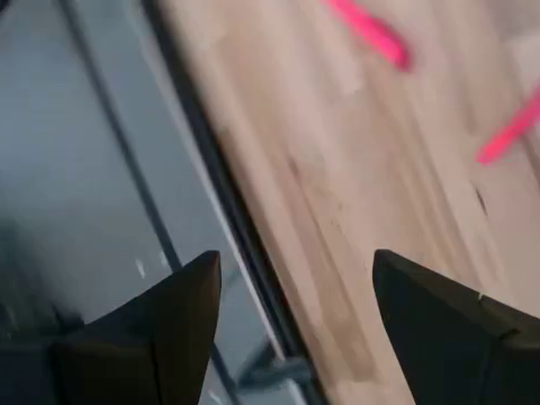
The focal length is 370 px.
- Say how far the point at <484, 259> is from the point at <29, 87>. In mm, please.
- 2056 mm
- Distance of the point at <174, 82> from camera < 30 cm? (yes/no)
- no
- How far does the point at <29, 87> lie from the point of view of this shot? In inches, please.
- 68.4 in
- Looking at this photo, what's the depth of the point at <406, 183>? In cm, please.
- 30.4 cm
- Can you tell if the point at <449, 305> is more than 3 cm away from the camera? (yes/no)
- yes
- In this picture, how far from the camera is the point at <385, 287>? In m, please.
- 0.098 m
